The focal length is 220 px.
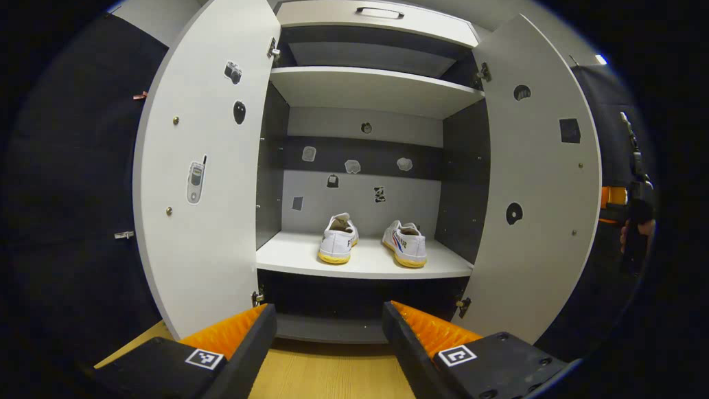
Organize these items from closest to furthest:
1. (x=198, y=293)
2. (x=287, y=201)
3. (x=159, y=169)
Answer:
(x=159, y=169) < (x=198, y=293) < (x=287, y=201)

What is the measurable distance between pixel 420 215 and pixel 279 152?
0.480 meters

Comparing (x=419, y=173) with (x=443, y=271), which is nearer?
(x=443, y=271)

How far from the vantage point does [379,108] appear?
0.606 metres

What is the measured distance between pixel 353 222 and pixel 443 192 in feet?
0.996

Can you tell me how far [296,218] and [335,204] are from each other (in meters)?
0.124

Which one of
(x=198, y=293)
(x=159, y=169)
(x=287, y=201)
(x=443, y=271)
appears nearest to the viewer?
(x=159, y=169)

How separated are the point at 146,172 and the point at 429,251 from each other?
2.052 ft

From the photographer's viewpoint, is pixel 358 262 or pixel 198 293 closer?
pixel 198 293

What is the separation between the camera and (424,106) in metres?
0.553

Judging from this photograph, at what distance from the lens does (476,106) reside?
0.451m

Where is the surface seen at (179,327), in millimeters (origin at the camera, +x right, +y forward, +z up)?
(-249, 189, -220)

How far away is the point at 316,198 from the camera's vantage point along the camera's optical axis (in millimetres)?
638

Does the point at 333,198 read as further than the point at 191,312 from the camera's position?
Yes

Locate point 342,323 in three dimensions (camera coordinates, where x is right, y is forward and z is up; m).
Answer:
(-0.018, 0.459, -0.343)

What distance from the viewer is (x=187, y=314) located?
215 mm

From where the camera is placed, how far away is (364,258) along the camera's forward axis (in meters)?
0.490

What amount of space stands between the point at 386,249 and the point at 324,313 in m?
0.252

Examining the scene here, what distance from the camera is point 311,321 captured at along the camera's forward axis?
45.2 centimetres

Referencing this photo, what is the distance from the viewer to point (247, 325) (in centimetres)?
9.9

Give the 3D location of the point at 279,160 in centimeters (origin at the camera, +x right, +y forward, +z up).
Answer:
(-20.5, 56.6, 12.3)

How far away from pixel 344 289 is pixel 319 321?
18.7cm

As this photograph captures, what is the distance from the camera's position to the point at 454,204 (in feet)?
1.911
